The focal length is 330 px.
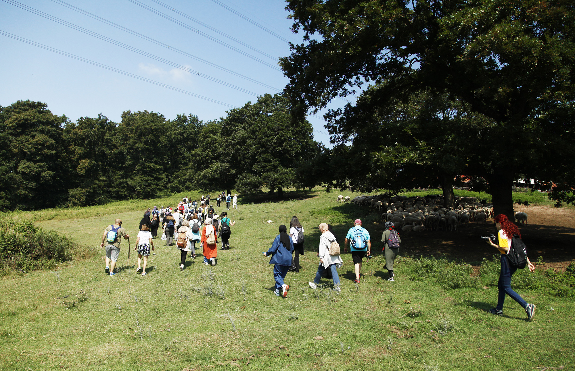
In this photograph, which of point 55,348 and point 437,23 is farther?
point 437,23

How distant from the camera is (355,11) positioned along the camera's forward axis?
11.3m

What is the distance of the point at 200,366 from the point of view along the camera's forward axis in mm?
4887

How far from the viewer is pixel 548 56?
8.66 m

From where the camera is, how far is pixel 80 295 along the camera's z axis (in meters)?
8.49

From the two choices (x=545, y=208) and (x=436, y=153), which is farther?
(x=545, y=208)

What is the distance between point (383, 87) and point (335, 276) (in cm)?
1029

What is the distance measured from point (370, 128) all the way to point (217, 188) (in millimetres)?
38127

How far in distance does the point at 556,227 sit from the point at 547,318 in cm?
1348

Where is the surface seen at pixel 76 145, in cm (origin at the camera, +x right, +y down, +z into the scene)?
(-3813, -725, 5941)

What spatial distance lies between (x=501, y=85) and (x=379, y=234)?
31.6 ft

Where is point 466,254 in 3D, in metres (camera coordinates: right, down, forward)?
(6.45, 2.50, 11.84)

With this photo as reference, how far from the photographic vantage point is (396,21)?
11.3 meters

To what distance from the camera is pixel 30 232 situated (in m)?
13.0

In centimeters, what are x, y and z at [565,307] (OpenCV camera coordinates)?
(552, 241, 652)

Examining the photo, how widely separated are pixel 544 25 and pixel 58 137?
6571cm

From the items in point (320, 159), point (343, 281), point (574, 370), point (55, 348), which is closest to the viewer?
point (574, 370)

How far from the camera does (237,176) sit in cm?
4475

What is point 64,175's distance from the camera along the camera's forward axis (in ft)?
191

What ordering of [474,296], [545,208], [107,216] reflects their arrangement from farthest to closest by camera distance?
1. [107,216]
2. [545,208]
3. [474,296]

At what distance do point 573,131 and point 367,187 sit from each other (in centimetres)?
903

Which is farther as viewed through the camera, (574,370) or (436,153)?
(436,153)

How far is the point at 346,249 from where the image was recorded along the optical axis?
10.1 meters
